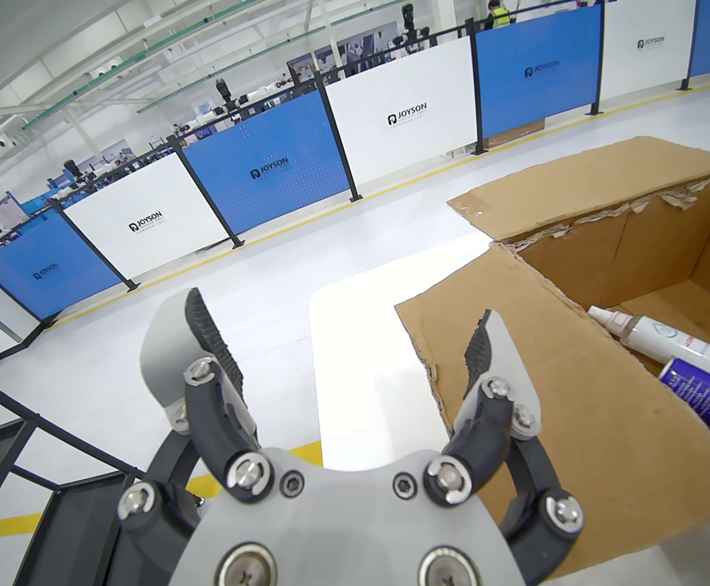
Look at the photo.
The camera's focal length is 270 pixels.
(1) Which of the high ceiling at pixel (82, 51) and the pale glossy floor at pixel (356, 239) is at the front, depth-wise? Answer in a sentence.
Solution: The pale glossy floor is closer.
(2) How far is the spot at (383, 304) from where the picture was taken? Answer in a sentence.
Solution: It's about 49 cm away.
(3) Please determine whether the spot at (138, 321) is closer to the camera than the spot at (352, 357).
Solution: Nope
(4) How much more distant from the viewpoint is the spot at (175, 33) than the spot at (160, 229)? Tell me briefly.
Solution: Roughly 209 cm farther from the camera.
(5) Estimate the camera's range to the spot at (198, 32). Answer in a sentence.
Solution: I'd say 487 cm.
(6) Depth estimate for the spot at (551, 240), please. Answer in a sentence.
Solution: I'd estimate 28 cm.
